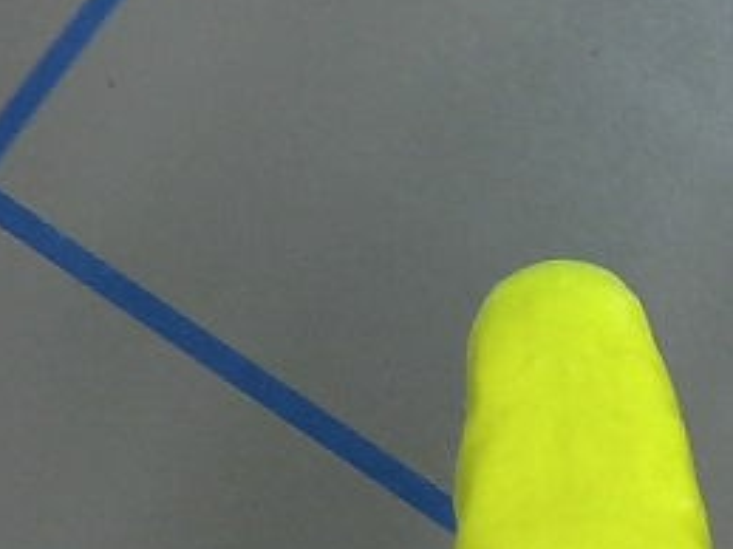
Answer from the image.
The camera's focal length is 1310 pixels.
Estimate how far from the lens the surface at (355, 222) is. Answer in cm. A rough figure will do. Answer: The surface at (355, 222) sits about 46 centimeters away.
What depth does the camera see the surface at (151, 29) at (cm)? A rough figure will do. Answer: The surface at (151, 29) sits about 47 centimeters away.
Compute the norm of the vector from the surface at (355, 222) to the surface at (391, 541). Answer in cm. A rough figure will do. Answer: Around 11 centimeters.
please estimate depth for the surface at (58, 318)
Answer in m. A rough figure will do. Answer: Its depth is about 0.46 meters.
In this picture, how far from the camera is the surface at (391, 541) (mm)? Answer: About 445 millimeters from the camera.
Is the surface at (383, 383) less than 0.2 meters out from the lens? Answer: No
